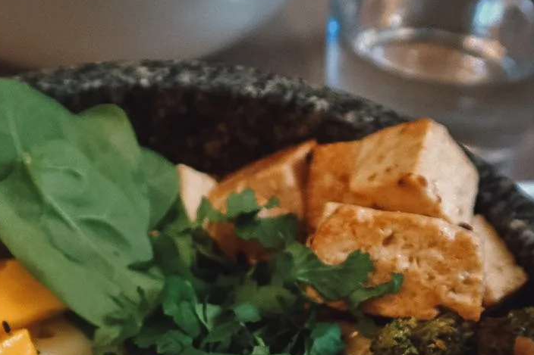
Q: how big is the fried tofu cube at (x=409, y=255) lengthwise
[A] 8.0 centimetres
[B] 4.1 centimetres
[C] 15.5 centimetres
A: B
